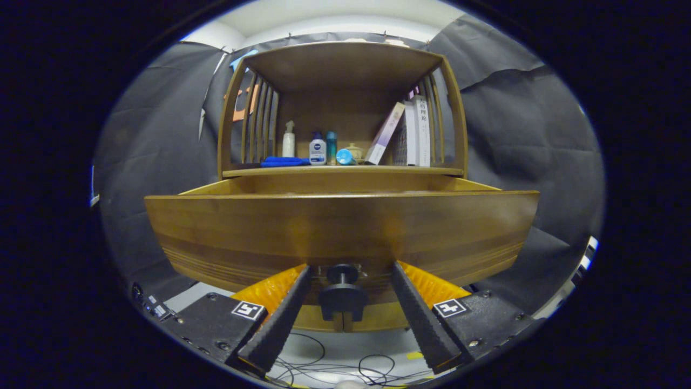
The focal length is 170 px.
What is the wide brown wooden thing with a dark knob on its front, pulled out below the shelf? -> An open drawer
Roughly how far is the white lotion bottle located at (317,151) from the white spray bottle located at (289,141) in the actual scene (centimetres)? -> 11.7 cm.
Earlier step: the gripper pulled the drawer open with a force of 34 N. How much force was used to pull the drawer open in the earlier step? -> 34 N
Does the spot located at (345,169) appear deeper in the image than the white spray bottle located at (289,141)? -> No.
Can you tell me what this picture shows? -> A gripper with two dark-edged fingers is in front of an open wooden drawer, beneath a shelf holding bottles, a blue item and some books or boxes.
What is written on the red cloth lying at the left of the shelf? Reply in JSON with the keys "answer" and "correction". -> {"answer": null, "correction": "The folded item at the left of the shelf is blue, not red, and no writing can be seen on it."}
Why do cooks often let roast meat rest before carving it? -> Resting helps the meat hold on to more of its juices when it is cut.
